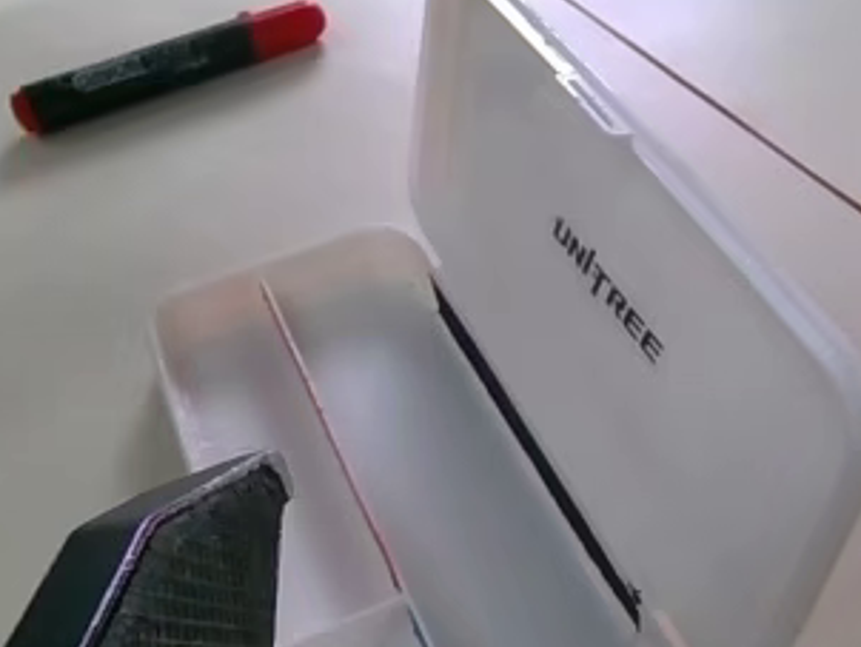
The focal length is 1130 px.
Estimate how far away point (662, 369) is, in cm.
24.2
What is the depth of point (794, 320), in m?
0.204
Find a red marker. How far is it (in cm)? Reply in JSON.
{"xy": [84, 92], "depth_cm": 40.9}
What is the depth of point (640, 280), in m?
0.244
